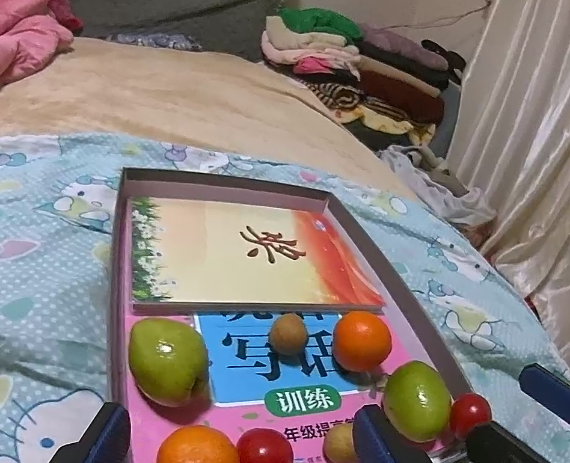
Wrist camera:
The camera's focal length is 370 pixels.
Prompt: In this picture, how far from the camera is point (x=491, y=178)? Answer in a sentence.
Response: The camera's distance to point (x=491, y=178) comes out to 1567mm.

Prompt: In this picture, how far from the camera is point (x=419, y=435)? Answer in a sentence.
Response: The camera's distance to point (x=419, y=435) comes out to 184mm.

Prompt: In this picture, how far from the camera is point (x=538, y=219)? Answer in a sentence.
Response: The camera's distance to point (x=538, y=219) comes out to 1239mm.

Prompt: In this picture, how far from the camera is point (x=113, y=101)? Answer in a sentence.
Response: The camera's distance to point (x=113, y=101) comes out to 586mm.

Prompt: In this picture, how far from the camera is point (x=296, y=141)? Answer in a sentence.
Response: The camera's distance to point (x=296, y=141) comes out to 686mm.

Prompt: In this picture, how far from the camera is point (x=391, y=454)? Answer in a sentence.
Response: The camera's distance to point (x=391, y=454) comes out to 80mm.

